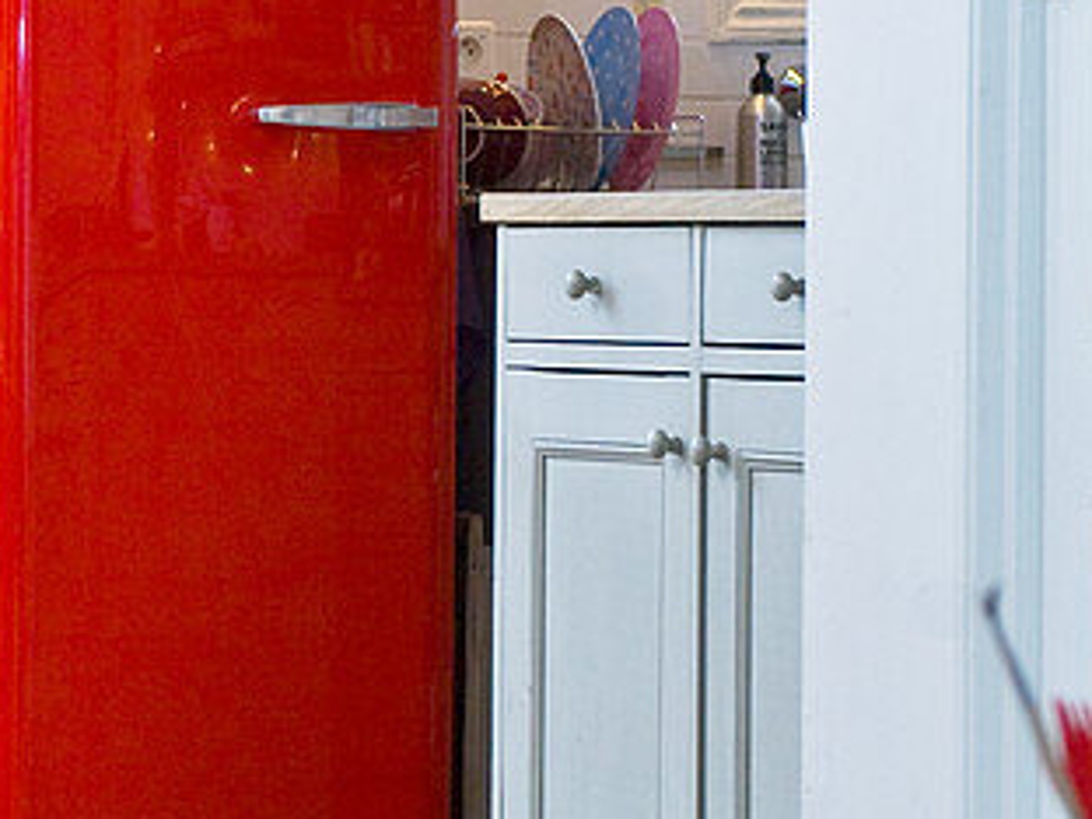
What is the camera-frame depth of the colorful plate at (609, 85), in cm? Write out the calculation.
Edges: (603, 12), (620, 174)
True size across the view ≈ 22.9 cm
Apparent size = √((620 − 603)² + (174 − 12)²) = 163 px
Focal length ≈ 4190 px
Distance from the camera = focal length × true size / apparent size = 4190 × 22.9 / 163 = 588.7 cm
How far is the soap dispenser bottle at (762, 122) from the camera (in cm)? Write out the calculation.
Edges: (759, 53), (769, 190)
True size across the view ≈ 19.3 cm
Apparent size = √((769 − 759)² + (190 − 53)²) = 137 px
Distance from the camera = focal length × true size / apparent size = 4190 × 19.3 / 137 = 590.3 cm
